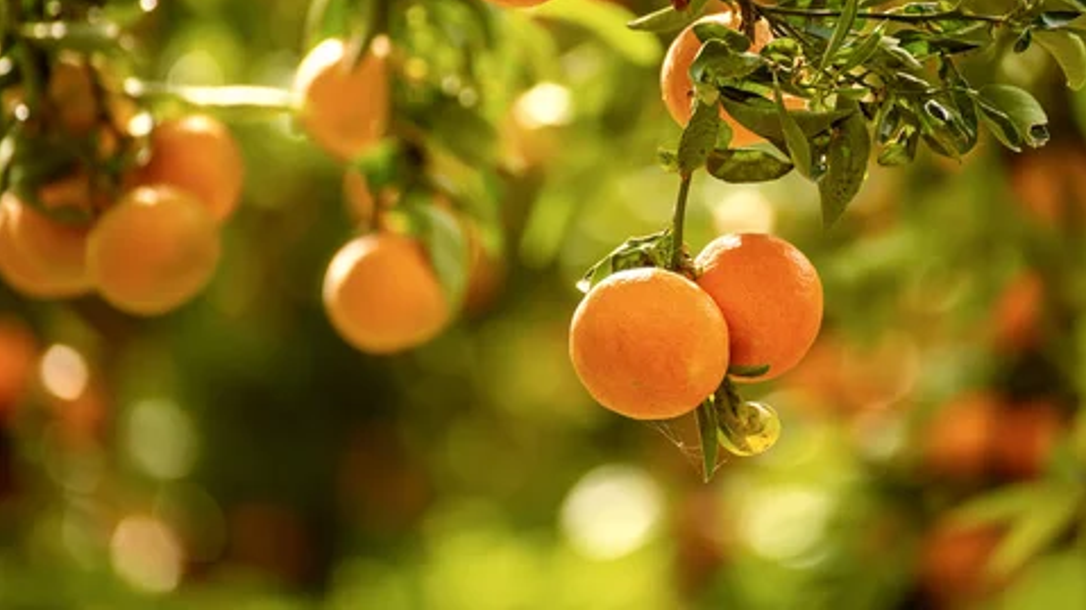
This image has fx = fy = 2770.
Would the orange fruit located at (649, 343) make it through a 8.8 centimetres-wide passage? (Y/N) Y
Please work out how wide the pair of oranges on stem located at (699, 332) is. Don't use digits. Eleven centimetres
